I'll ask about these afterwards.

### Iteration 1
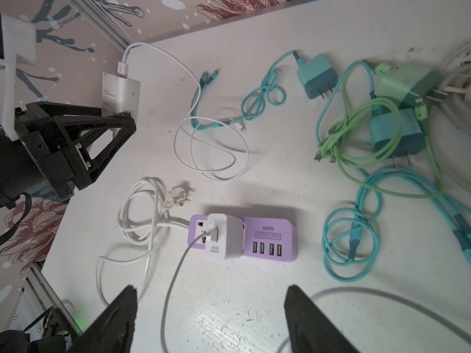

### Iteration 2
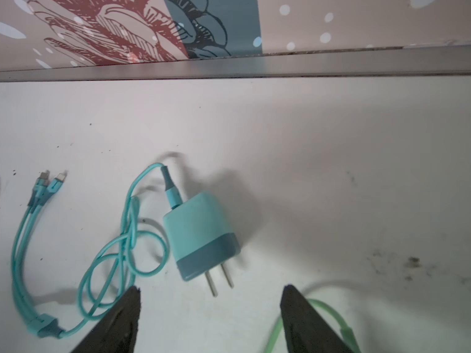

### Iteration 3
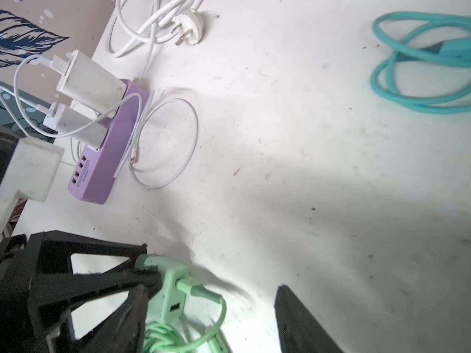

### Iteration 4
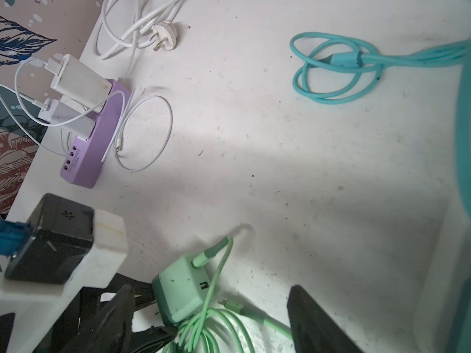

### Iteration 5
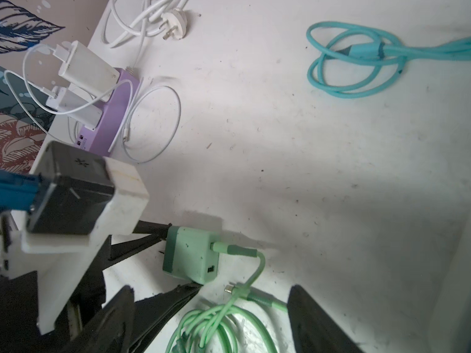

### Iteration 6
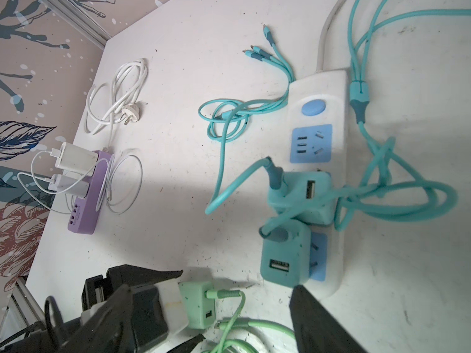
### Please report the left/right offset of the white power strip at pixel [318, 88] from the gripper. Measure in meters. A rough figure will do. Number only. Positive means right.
0.10

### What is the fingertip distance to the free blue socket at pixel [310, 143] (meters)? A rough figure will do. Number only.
0.15

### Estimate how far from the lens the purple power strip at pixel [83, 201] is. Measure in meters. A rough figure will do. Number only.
0.41

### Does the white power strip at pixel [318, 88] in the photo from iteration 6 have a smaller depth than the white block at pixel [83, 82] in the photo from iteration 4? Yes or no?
Yes.

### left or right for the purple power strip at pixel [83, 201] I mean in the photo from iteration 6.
left

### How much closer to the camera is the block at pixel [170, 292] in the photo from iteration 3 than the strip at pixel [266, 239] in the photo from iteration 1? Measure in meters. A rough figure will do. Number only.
0.11

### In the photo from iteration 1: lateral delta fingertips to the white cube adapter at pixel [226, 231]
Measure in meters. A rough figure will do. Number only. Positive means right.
0.02

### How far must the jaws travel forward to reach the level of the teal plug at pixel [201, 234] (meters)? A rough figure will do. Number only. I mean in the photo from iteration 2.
0.04

